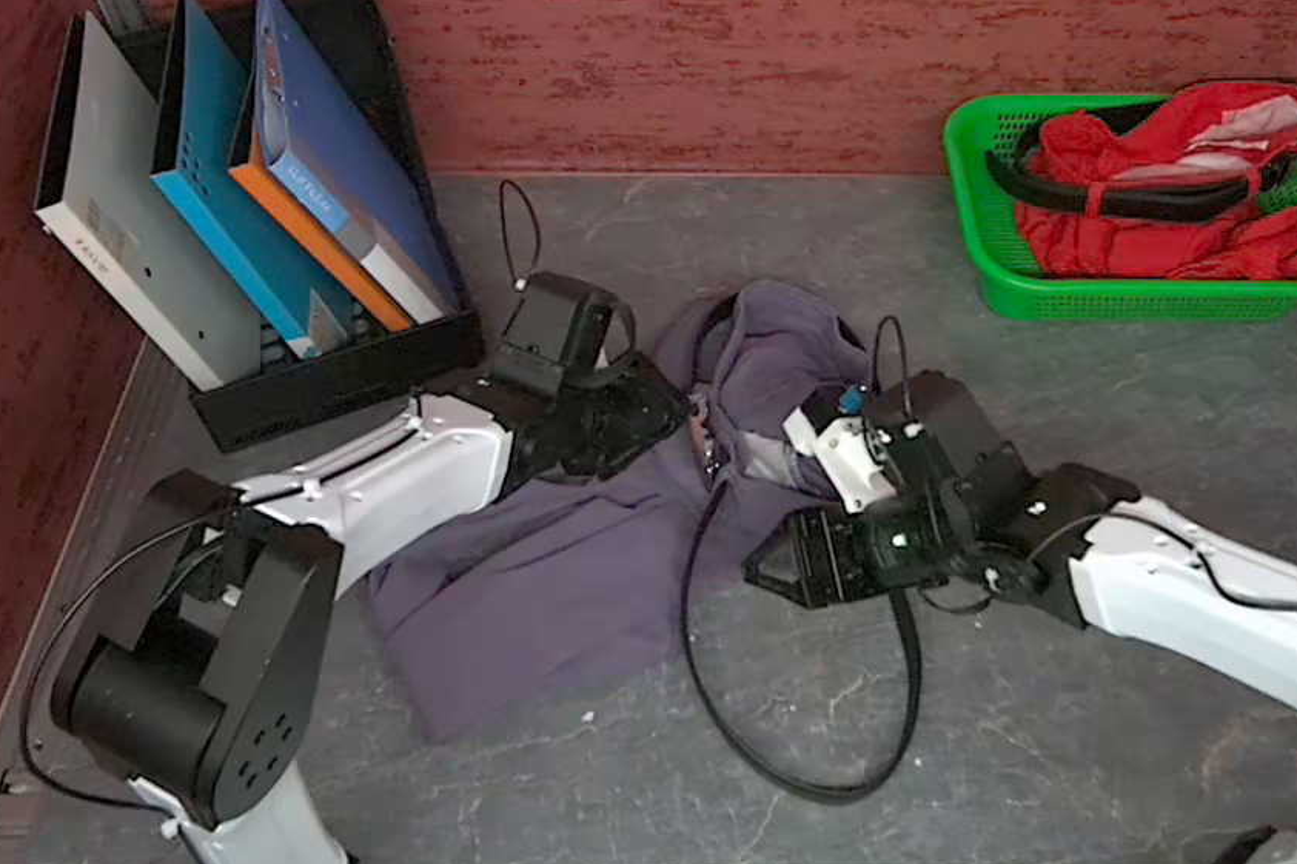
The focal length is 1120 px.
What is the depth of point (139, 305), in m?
0.870
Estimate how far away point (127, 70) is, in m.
0.974
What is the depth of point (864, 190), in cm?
122.7
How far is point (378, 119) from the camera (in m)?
1.117
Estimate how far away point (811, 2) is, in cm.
108.8
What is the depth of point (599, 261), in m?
1.158
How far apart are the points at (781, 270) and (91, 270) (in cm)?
63.9
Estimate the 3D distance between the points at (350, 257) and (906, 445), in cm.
49.0
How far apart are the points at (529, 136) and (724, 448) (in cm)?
46.6
